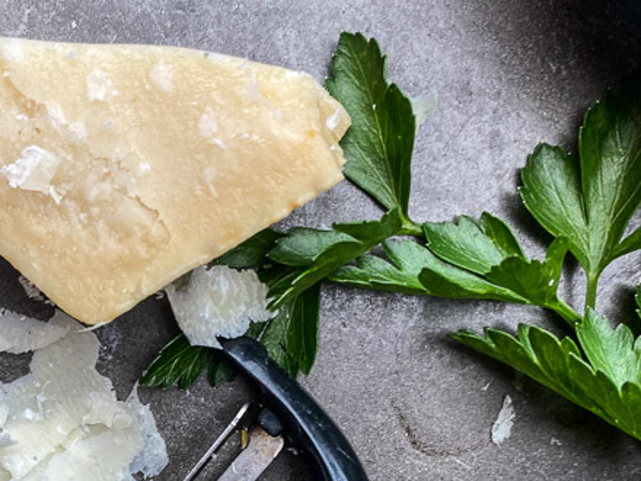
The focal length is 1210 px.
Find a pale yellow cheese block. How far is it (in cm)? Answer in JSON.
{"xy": [101, 153], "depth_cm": 18.6}
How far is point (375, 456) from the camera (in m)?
0.21
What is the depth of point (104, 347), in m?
0.21
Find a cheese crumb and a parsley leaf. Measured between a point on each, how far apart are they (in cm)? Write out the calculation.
Cheese crumb: pixel (9, 331), depth ≈ 20.8 cm
Parsley leaf: pixel (373, 123), depth ≈ 20.1 cm
Difference in the image plane ≈ 7.0 cm
Depth difference = 20.8 - 20.1 = 0.7 cm
Straight-line distance = sqrt(difference in the image plane^2 + depth difference^2) = sqrt(7.0^2 + 0.7^2) = 7.0 cm
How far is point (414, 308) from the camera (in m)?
0.21
